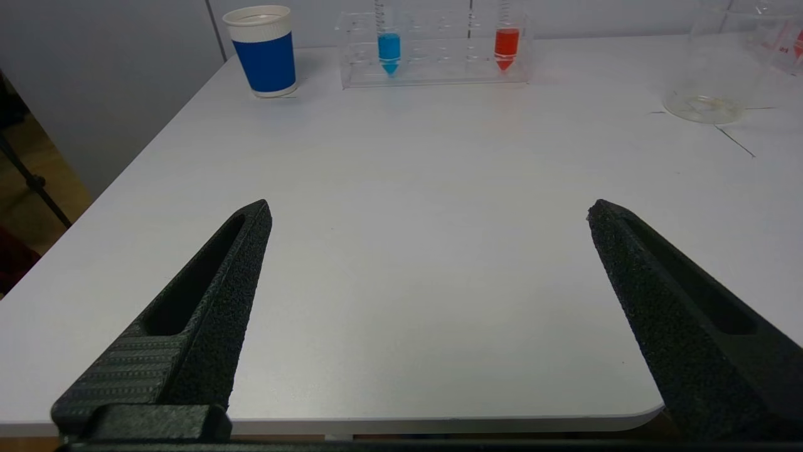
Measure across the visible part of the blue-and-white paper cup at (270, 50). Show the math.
Actual size ≈ 6.5 cm
Edges: (238, 54), (292, 49)
Size in the image = √((292 - 238)² + (54 - 49)²) = 54 px
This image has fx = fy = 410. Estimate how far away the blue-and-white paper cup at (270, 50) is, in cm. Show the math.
Depth = focal length × actual size / size in the image = 410 × 6.5 / 54 = 49.4 cm
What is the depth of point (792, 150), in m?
0.384
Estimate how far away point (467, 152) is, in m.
0.403
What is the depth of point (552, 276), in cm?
27.8
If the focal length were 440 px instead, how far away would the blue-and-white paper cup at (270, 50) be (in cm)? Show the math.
Depth = focal length × actual size / size in the image = 440 × 6.5 / 54 = 53.0 cm
